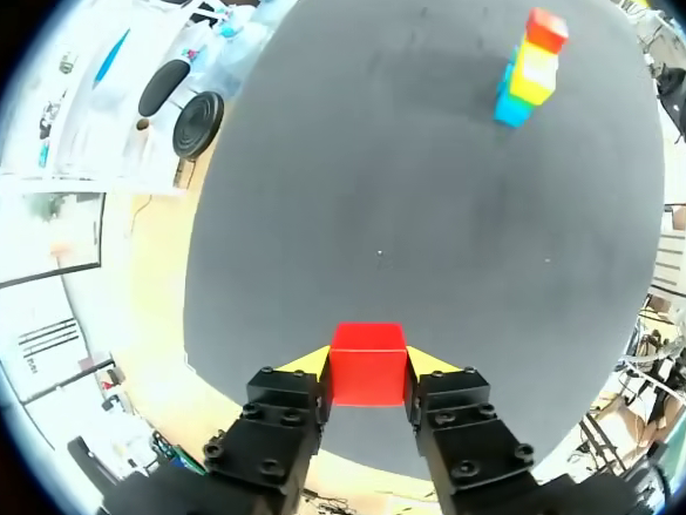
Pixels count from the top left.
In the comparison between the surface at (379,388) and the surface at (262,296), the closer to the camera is the surface at (379,388).
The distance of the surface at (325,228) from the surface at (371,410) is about 232 millimeters.
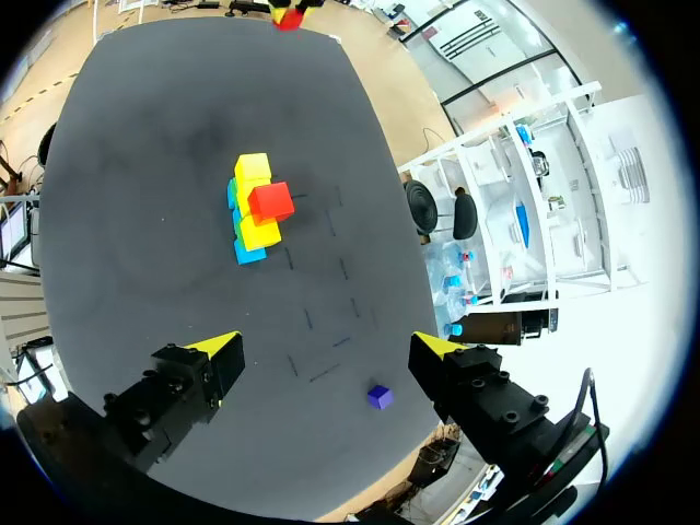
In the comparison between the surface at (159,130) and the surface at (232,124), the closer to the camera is the surface at (159,130).
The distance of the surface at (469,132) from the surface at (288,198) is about 1453 millimeters.
